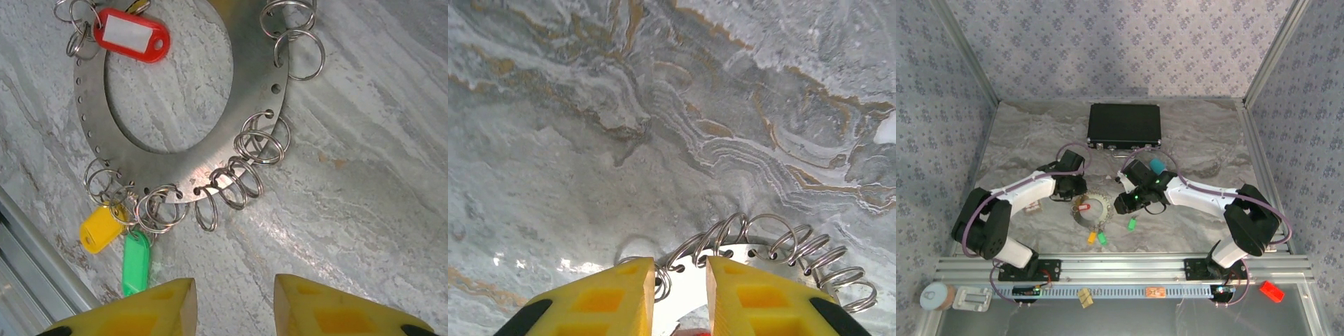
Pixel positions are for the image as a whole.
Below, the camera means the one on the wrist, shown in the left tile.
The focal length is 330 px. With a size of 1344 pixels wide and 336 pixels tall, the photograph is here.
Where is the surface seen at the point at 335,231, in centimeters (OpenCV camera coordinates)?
(4.9, 2.8, 14.2)

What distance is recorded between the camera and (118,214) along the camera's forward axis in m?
0.201

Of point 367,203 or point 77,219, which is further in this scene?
point 77,219

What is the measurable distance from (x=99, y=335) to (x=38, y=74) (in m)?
0.219

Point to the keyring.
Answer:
(277, 48)

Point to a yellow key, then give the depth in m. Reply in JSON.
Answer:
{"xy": [102, 227], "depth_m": 0.207}

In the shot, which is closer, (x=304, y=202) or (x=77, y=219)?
(x=304, y=202)

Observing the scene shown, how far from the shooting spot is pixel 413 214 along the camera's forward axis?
0.127 m

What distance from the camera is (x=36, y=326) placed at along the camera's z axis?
26.5 cm

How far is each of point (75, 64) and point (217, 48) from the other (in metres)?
0.104

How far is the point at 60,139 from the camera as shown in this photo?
225 mm

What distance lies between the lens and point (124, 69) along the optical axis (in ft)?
0.626

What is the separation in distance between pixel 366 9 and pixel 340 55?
0.019 meters

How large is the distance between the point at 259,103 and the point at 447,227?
9.3 cm

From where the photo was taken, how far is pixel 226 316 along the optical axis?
175 mm

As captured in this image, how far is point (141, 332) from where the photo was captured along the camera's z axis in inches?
2.89

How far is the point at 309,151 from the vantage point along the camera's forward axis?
0.473 feet

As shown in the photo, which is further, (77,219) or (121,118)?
(77,219)

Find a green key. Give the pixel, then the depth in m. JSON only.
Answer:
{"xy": [136, 261], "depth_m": 0.196}

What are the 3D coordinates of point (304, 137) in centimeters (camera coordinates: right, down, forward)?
(3.6, -1.3, 14.5)
